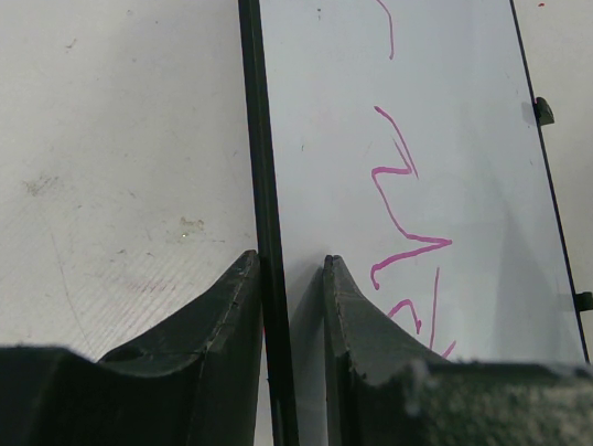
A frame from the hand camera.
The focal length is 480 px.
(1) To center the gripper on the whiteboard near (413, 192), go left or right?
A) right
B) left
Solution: A)
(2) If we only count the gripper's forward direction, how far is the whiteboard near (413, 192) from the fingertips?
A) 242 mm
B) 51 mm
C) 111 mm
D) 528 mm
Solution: B)
